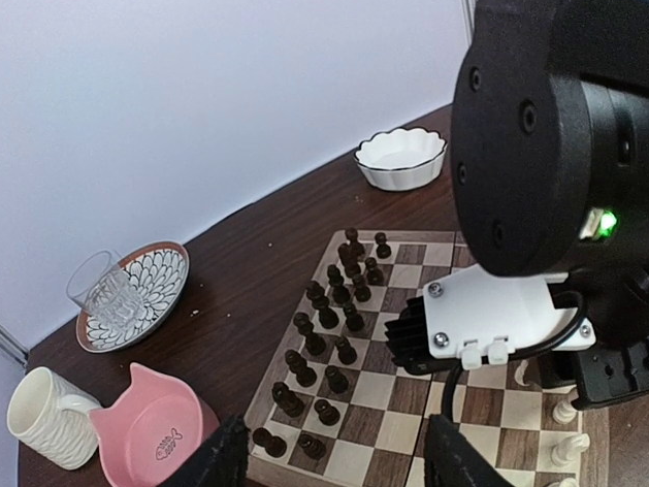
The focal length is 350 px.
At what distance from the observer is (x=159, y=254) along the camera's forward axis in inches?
19.98

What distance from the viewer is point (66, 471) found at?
27.1 cm

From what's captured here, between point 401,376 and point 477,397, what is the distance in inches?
2.45

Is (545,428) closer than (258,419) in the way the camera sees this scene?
Yes

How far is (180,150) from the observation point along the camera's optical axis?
51.6cm

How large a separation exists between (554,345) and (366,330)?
0.197 m

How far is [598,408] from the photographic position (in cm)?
10.5

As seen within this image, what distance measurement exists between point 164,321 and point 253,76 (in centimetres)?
40.1

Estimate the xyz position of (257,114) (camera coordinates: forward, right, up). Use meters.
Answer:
(0.554, -0.114, 0.219)

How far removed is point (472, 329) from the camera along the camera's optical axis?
0.130m

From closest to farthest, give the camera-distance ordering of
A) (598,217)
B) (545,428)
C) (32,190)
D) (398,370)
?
(598,217) → (545,428) → (398,370) → (32,190)

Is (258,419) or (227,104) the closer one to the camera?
(258,419)

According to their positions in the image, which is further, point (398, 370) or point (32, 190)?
point (32, 190)

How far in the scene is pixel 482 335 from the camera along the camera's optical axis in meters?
0.127

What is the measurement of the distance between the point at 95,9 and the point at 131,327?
0.463 meters

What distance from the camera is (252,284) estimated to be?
16.95 inches

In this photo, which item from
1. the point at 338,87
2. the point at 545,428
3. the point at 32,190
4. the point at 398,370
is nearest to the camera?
the point at 545,428

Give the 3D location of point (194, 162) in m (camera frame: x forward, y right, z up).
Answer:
(0.538, -0.215, 0.134)

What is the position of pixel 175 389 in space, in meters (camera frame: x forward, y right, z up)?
(0.301, -0.148, -0.143)

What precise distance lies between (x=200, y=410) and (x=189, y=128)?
423mm

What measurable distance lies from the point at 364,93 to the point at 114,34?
460 millimetres

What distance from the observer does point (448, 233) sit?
1.185ft

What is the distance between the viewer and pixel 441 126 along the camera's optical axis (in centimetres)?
62.6
